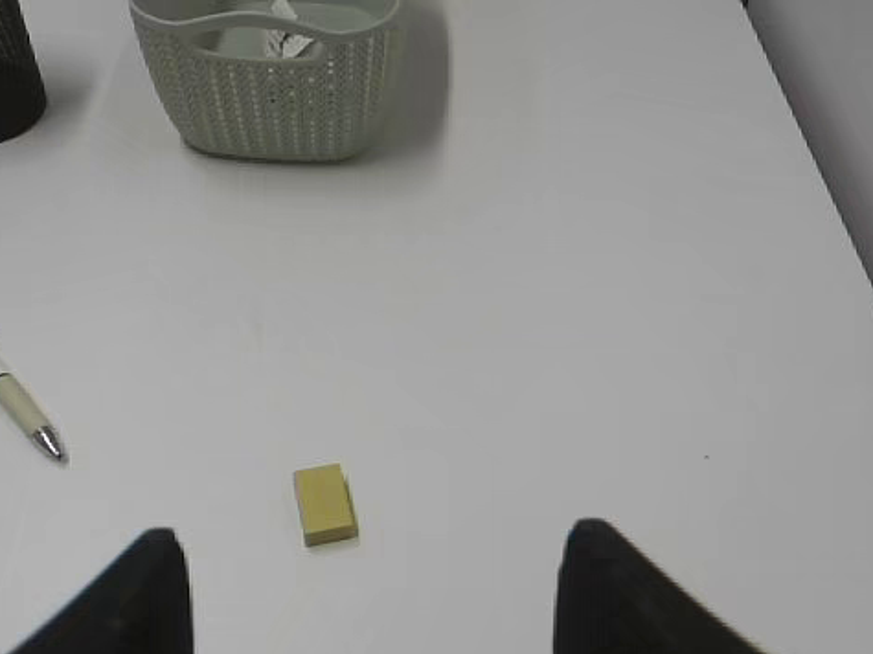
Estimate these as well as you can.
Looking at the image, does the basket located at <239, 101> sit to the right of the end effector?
no
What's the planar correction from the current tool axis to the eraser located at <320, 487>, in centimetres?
It's 2.1 centimetres left and 11.6 centimetres down in the gripper's frame.
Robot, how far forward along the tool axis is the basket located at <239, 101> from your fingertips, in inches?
Still 16.4 inches.
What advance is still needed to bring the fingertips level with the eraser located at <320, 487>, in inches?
9.2 inches ahead.
